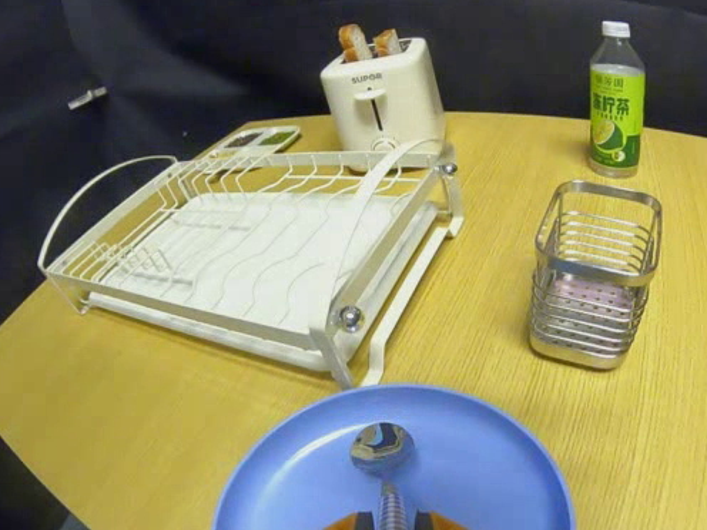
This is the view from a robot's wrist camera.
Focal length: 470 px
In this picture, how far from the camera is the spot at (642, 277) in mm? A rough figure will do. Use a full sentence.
The distance from the camera to the spot at (642, 277) is 210 mm.
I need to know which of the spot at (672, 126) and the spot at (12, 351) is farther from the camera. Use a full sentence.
Of the spot at (672, 126) and the spot at (12, 351), the camera is farther from the spot at (672, 126).
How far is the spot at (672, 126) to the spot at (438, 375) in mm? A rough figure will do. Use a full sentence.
The direct distance between the spot at (672, 126) and the spot at (438, 375) works out to 671 mm.
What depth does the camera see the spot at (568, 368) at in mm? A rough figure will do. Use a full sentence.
In this image, the depth of the spot at (568, 368) is roughly 278 mm.
